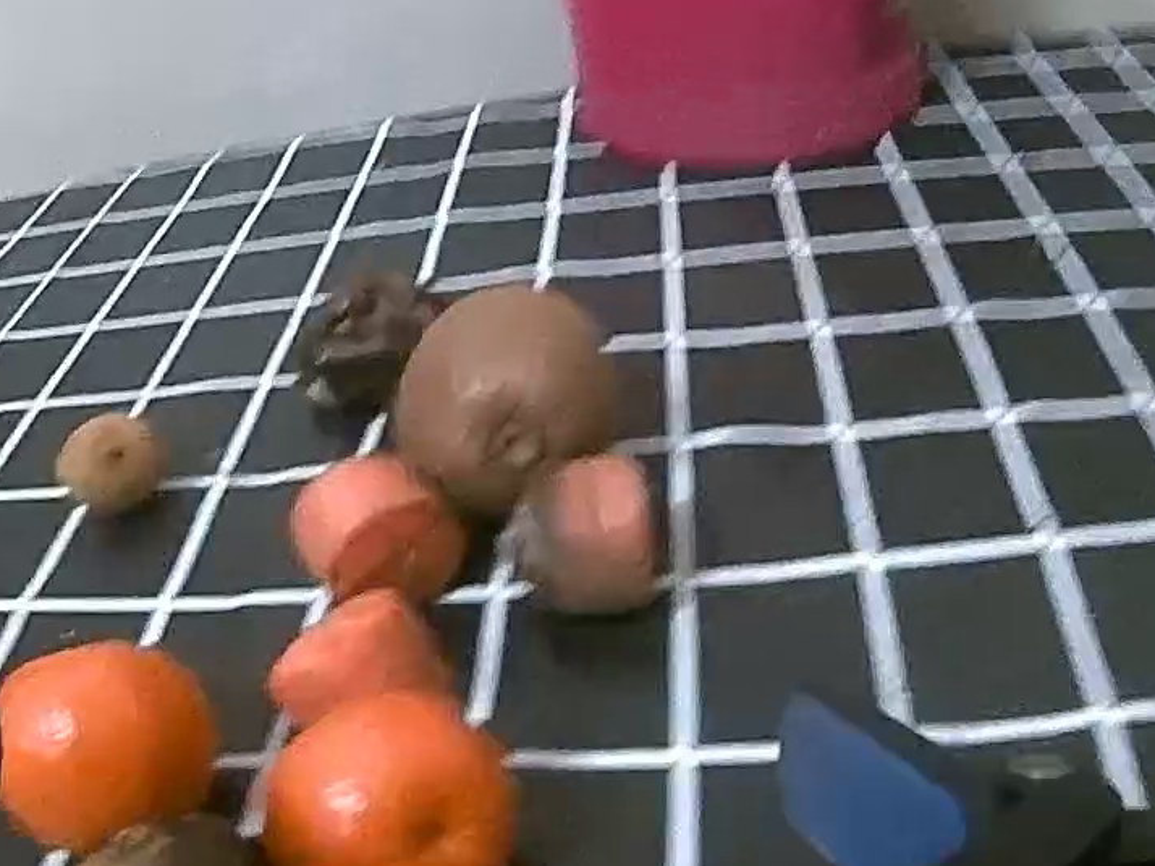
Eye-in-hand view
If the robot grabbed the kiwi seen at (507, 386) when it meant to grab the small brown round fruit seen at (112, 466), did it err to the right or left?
right
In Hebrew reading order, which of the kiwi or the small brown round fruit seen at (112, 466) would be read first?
the kiwi
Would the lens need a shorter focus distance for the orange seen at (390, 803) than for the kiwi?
yes
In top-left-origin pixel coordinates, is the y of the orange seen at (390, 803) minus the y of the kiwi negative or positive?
positive
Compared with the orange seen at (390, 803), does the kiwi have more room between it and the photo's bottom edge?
yes
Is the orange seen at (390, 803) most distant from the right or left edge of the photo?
right
